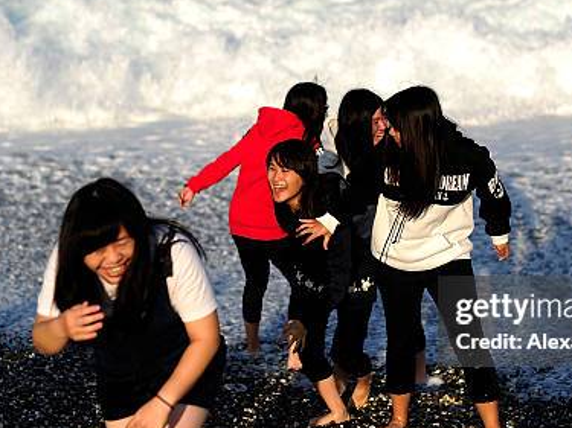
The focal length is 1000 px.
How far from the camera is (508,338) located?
601 cm

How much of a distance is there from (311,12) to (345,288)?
11.2 metres

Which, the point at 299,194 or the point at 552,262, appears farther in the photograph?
the point at 552,262

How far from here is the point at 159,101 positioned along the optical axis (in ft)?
39.1

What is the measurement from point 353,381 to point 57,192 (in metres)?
4.29

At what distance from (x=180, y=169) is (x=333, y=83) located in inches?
151

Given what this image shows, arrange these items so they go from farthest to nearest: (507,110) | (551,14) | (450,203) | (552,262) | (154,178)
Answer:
(551,14) > (507,110) > (154,178) > (552,262) > (450,203)

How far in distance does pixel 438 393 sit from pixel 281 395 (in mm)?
853

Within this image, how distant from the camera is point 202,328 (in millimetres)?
3412

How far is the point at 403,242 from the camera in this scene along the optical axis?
14.9ft

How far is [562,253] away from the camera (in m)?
7.17

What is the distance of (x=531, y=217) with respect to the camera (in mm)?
7884

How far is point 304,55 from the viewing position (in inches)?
527

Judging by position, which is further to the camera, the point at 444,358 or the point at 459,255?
the point at 444,358

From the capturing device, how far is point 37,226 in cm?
818

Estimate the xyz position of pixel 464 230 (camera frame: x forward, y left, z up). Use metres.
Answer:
(4.51, -0.82, -0.08)

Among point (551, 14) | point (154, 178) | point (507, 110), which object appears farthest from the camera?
point (551, 14)

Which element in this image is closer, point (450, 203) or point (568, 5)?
point (450, 203)

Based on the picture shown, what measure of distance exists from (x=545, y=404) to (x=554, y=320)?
1.16 metres

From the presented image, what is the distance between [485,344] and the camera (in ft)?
14.9

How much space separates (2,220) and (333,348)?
13.3 feet

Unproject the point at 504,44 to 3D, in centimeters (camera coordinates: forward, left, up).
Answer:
(1297, -287, 223)

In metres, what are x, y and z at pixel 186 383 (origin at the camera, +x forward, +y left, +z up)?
(3.41, 0.33, -0.57)
